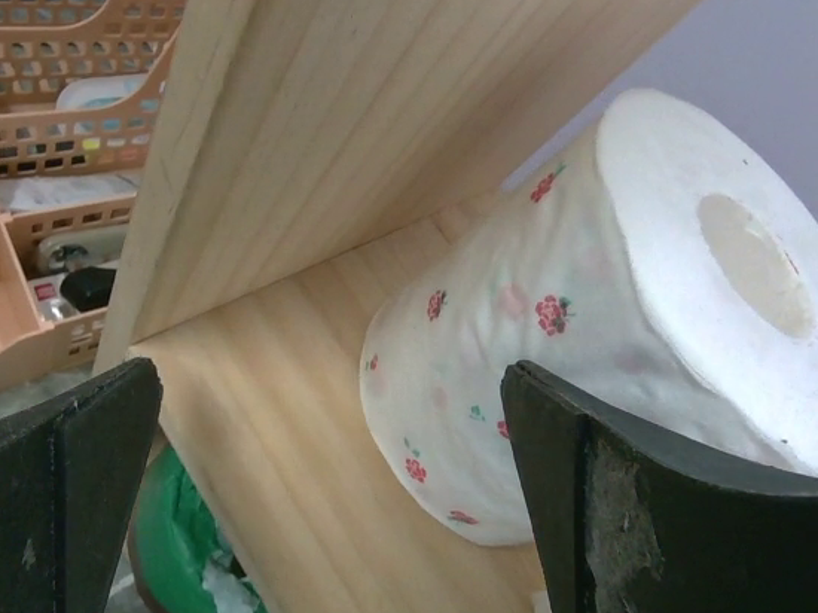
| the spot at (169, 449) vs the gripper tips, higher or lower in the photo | lower |
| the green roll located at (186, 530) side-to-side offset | left 6.9 centimeters |
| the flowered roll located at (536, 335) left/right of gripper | right |
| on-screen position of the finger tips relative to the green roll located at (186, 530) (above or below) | above |
